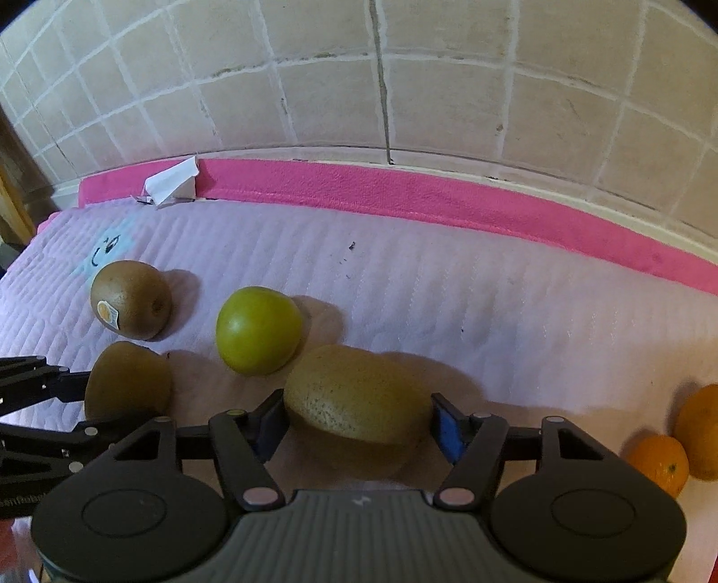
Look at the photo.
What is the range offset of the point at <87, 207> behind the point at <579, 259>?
10.3 centimetres

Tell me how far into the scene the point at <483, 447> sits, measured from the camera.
7.4 centimetres

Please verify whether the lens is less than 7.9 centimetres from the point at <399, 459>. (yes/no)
no

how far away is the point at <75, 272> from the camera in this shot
22.1 centimetres

